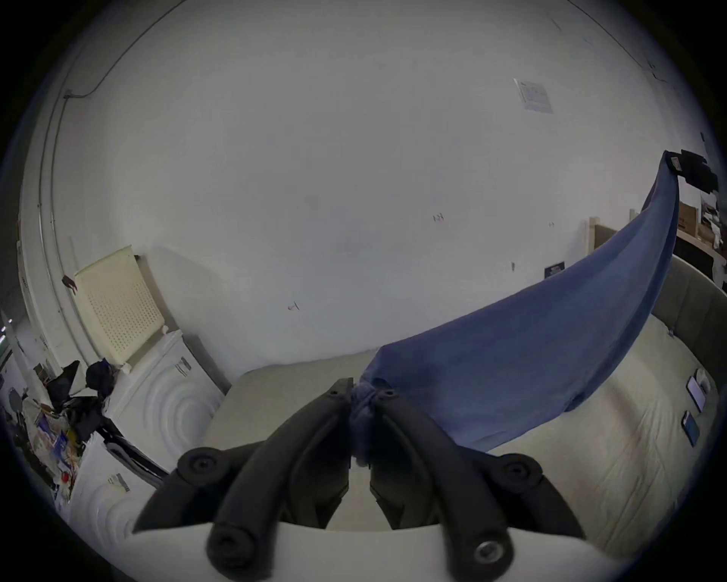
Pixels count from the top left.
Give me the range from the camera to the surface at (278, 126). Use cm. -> 57.2 centimetres
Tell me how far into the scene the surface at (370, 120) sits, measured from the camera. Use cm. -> 58.2 centimetres
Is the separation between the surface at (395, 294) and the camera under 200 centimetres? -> yes
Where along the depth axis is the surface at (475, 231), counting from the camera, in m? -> 0.747 metres
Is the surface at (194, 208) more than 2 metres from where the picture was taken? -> no
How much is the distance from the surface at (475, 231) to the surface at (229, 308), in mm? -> 1096 millimetres
